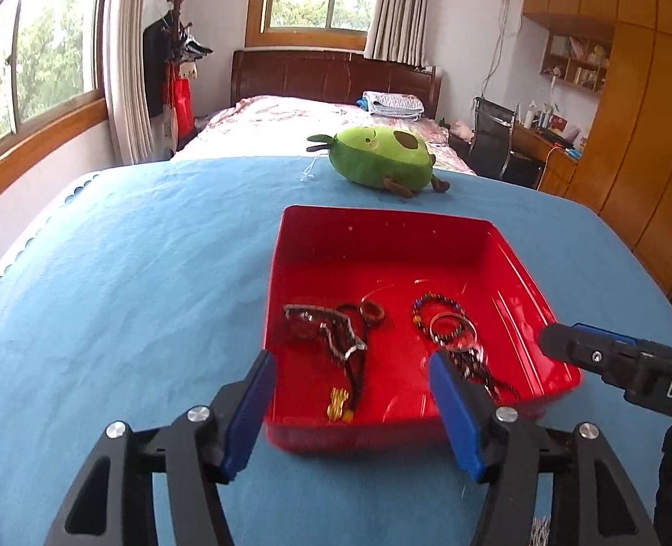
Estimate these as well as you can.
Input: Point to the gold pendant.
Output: column 339, row 405
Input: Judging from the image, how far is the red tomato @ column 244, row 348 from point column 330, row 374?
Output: I'd need a view that shows the red tomato, and this one doesn't.
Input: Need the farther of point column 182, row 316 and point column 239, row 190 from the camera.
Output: Point column 239, row 190.
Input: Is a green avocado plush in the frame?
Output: Yes.
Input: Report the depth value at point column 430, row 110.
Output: Approximately 232.5 centimeters.
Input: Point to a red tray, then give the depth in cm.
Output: column 381, row 235, 34.0 centimeters
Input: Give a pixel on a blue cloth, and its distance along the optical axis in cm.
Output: column 131, row 280, 30.0 centimeters
